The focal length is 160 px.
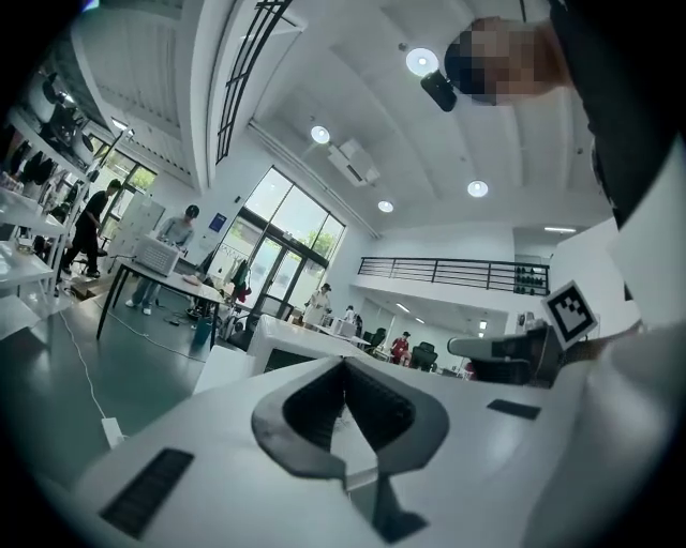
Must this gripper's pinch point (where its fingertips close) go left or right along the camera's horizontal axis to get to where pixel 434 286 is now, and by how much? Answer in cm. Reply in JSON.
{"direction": "right", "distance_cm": 276.1}

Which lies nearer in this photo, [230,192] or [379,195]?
[230,192]

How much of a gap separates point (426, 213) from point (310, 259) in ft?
15.486

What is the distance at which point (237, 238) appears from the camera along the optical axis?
4.141m

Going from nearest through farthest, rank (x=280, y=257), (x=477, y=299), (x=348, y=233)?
1. (x=477, y=299)
2. (x=280, y=257)
3. (x=348, y=233)

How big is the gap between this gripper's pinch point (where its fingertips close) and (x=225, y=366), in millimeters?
715

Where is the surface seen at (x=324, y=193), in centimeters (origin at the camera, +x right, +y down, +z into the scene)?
(-60.8, -302.5, 552.0)

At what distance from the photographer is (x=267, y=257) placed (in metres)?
4.827

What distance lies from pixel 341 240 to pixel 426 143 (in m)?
4.318

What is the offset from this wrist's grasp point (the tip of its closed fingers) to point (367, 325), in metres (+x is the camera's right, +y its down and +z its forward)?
(1.181, 2.228, 7.054)

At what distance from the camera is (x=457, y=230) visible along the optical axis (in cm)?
474.0

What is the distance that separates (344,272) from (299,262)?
182.5cm

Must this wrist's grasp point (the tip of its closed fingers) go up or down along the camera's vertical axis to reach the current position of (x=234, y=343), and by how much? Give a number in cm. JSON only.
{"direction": "down", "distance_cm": 67.1}

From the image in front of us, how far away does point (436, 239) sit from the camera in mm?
5125

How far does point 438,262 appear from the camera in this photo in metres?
4.694

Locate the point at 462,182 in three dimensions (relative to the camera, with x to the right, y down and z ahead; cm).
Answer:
(371.7, -287.3, 387.9)

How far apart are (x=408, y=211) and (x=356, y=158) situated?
3035 millimetres

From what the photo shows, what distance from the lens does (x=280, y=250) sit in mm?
5081

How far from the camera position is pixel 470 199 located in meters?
4.197

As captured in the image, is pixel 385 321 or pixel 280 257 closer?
pixel 280 257

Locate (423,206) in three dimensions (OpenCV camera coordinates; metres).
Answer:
(3.088, -2.616, 5.397)

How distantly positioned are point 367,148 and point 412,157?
1406 mm

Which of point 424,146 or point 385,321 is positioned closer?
point 424,146

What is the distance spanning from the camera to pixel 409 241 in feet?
19.151

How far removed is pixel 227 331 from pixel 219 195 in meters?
3.708

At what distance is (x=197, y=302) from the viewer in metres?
2.588

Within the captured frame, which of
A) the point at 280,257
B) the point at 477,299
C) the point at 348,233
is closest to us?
the point at 477,299
